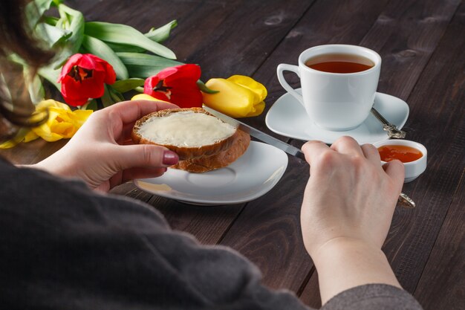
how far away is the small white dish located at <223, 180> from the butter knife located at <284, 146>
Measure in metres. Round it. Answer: 0.06 m.
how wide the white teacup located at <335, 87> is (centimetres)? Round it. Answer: 9 cm.
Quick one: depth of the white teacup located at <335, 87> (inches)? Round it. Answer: 36 in.
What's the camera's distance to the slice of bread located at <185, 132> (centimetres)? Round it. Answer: 89 cm.
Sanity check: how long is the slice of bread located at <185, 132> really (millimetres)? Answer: 92 mm.
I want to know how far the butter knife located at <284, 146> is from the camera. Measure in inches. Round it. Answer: 35 in.
